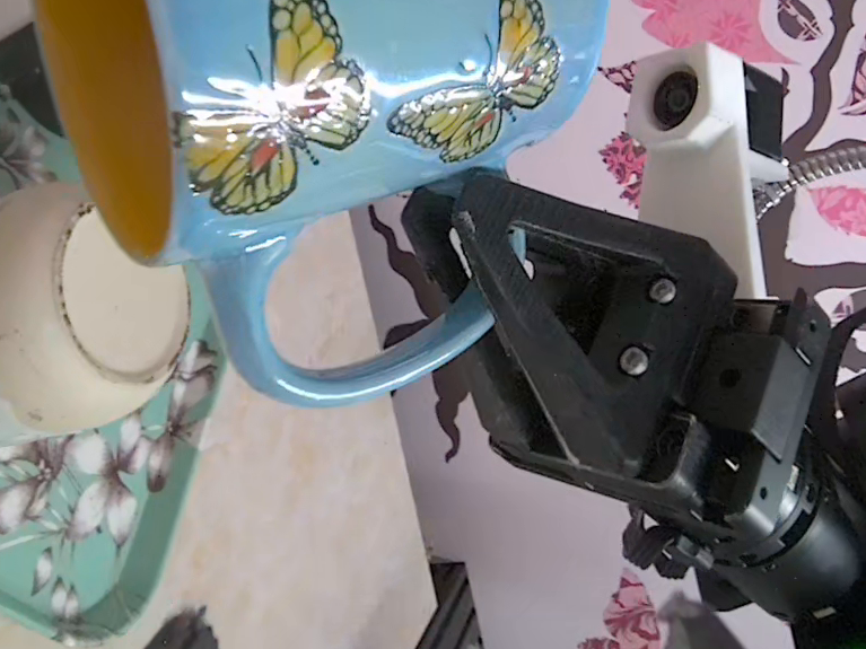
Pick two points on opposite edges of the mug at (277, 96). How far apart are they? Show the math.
Physical span ≈ 12.6 cm
Opposite edges: (51, 84), (571, 112)
Span in the image = √((571 − 51)² + (112 − 84)²) = 521 px
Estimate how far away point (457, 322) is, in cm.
19.6
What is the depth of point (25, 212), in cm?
26.2
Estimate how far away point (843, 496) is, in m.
0.251
